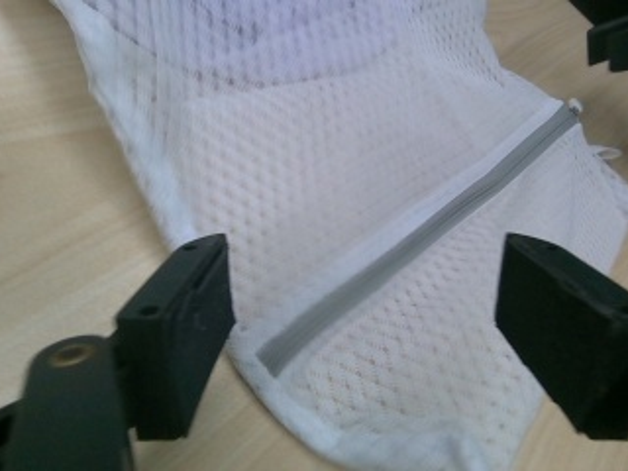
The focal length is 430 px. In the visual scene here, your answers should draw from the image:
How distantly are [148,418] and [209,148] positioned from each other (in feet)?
0.41

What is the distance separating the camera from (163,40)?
17.2cm

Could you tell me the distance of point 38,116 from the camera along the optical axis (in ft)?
0.53

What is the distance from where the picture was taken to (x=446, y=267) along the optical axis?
203 millimetres

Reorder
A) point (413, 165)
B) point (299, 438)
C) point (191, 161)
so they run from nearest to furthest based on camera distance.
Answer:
point (299, 438)
point (191, 161)
point (413, 165)

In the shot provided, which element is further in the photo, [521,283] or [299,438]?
[299,438]

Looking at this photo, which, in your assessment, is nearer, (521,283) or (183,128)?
(521,283)

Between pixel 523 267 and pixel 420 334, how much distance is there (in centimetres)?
9.8

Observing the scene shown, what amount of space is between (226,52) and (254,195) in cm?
6.9

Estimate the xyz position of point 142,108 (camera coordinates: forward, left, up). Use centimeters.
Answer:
(15.3, 6.1, 4.5)

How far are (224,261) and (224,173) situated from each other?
0.289ft

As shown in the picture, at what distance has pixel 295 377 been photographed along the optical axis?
0.495 feet

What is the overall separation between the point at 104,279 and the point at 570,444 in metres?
0.21

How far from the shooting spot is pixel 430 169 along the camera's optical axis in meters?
0.23

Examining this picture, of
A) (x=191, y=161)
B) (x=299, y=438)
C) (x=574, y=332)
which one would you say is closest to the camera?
(x=574, y=332)

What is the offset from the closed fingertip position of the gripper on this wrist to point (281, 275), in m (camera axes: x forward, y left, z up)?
(0.055, 0.024, -0.008)

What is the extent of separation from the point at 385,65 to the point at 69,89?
0.535 feet

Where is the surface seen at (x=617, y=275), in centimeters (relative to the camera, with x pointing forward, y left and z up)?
(27.3, -19.9, -2.6)

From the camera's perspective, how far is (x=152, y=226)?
15.9cm

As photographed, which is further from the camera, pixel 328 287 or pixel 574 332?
pixel 328 287

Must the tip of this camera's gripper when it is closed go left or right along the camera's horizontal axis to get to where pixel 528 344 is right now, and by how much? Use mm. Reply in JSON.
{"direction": "right", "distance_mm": 33}

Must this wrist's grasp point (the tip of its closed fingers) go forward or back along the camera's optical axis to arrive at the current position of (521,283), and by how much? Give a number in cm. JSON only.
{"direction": "back", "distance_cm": 2.3}

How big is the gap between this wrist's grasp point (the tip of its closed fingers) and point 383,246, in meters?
0.08

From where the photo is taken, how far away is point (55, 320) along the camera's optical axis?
0.13 metres

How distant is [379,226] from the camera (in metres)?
0.20

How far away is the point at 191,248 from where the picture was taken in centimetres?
9.4

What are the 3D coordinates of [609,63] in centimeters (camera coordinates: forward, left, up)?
(25.9, -18.4, 10.7)
